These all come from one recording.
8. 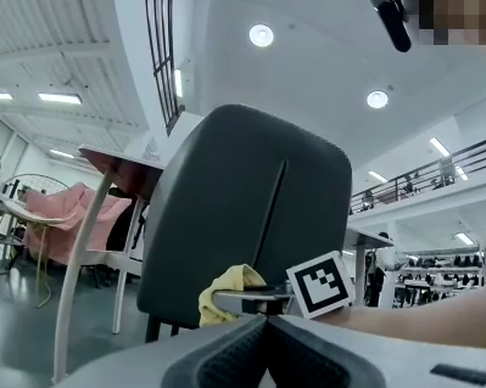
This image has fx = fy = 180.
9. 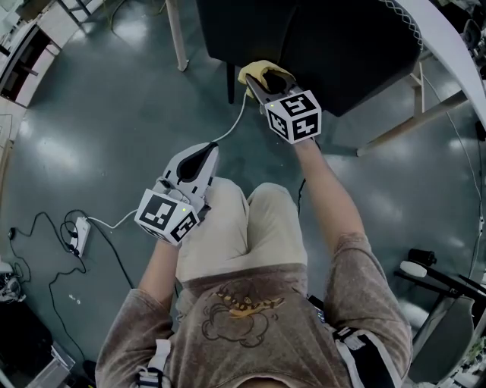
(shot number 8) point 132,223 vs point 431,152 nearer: Point 132,223.
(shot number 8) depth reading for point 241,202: 0.3 m.
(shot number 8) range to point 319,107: 5.6 m.
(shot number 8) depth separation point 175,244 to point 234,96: 6.2 m.
